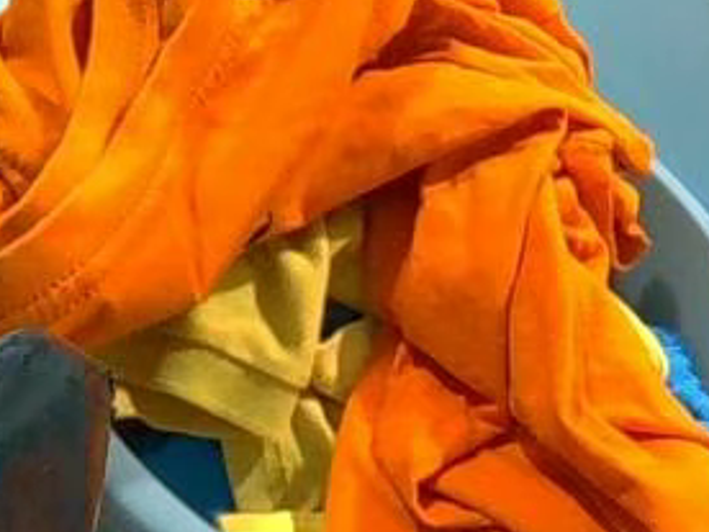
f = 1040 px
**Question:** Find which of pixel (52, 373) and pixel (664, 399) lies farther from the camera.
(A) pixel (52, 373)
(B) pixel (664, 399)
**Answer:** B

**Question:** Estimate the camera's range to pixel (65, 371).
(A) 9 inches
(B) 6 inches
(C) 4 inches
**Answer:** C

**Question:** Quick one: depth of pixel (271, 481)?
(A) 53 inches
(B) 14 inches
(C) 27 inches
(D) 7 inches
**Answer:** B

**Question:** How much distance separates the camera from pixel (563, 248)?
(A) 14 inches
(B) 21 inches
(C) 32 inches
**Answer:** A

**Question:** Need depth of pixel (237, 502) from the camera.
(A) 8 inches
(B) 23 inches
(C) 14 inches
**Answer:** C

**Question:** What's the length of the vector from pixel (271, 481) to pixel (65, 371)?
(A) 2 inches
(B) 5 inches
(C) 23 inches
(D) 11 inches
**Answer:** D

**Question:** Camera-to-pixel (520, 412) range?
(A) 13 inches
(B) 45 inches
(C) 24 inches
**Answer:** A

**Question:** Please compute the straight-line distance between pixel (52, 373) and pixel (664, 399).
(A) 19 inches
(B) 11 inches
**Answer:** B

